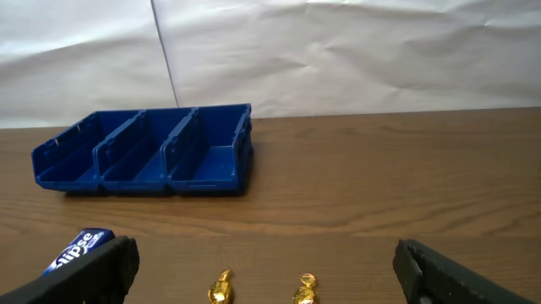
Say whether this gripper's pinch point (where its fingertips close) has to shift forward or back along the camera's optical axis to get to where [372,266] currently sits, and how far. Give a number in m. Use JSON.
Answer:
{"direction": "forward", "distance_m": 0.177}

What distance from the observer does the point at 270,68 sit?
0.557 m

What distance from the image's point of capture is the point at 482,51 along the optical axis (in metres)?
0.506

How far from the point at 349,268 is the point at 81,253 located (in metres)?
0.279

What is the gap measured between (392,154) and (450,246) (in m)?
0.186

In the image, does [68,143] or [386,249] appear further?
[68,143]

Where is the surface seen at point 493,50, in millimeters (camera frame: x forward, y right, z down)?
(503, 410, -192)

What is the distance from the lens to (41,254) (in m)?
0.327

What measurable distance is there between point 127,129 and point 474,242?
484mm

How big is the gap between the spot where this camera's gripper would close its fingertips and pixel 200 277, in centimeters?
21.8

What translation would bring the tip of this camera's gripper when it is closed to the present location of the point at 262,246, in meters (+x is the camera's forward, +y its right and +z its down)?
(0.212, -0.008, 0.073)

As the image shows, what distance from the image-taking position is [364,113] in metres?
0.586

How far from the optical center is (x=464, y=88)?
0.543 m

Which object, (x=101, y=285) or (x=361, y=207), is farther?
(x=361, y=207)

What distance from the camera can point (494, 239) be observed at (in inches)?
11.47

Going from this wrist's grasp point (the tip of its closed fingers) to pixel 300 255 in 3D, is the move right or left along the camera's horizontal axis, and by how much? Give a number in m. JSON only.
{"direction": "right", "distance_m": 0.033}

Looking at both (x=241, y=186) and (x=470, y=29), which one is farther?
(x=470, y=29)

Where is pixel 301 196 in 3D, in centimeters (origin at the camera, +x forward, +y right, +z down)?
(38.0, 4.4, 5.7)

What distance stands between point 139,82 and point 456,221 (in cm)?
62.0

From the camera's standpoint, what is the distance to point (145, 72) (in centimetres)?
58.6

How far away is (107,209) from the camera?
0.390 meters

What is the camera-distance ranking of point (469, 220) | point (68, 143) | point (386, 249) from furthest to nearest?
point (68, 143), point (469, 220), point (386, 249)

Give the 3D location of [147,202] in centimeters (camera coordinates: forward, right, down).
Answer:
(39.7, -17.5, 6.8)

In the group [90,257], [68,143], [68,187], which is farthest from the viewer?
[68,143]

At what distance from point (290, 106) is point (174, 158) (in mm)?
293

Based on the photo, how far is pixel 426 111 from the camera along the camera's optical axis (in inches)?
22.55

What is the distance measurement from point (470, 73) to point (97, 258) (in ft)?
2.143
